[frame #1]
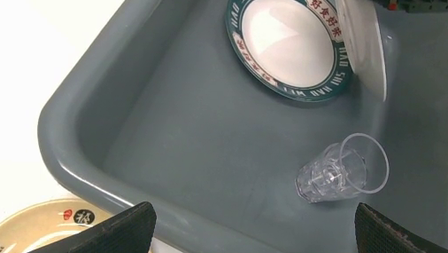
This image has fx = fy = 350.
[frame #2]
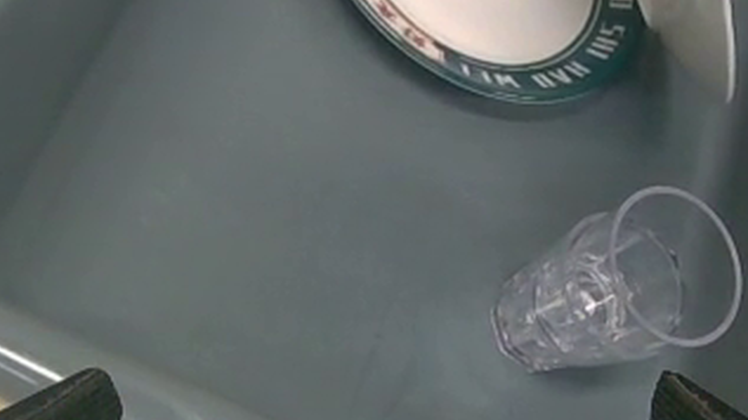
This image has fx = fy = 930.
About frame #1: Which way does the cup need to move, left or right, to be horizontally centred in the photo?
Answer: left
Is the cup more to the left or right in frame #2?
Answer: right
